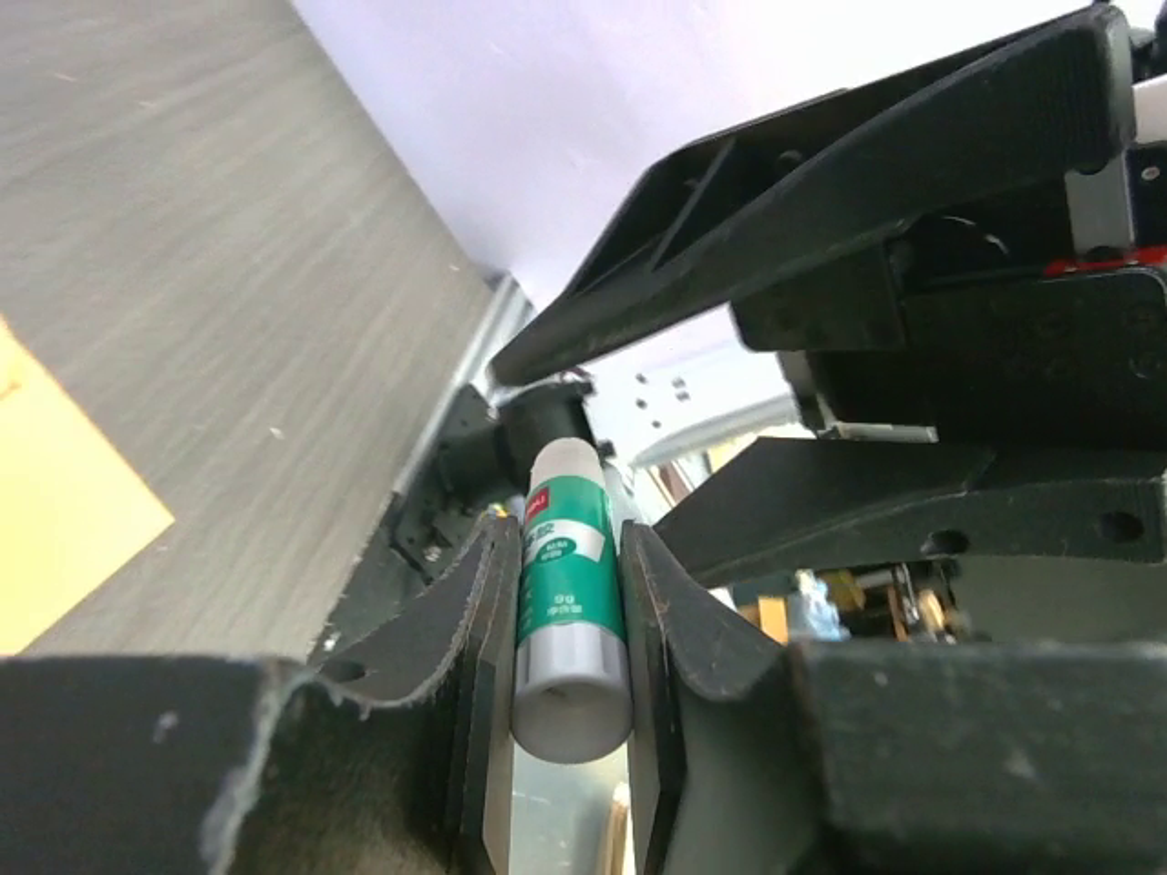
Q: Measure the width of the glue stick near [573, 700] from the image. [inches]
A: 0.7in
